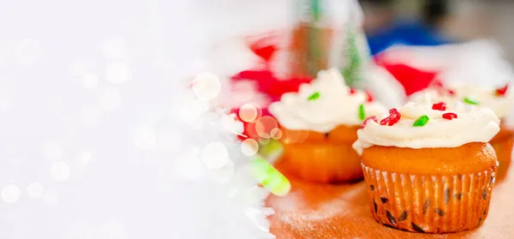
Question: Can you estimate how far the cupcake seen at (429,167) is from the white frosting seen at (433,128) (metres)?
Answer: 0.020 m

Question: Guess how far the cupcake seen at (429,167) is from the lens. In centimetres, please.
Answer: 47.0 cm

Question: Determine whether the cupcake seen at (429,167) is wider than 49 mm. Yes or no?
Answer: Yes

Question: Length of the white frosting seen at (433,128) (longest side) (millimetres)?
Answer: 72 mm

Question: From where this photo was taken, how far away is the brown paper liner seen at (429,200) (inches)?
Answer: 18.7 in

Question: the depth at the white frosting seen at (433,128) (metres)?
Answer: 0.467 m

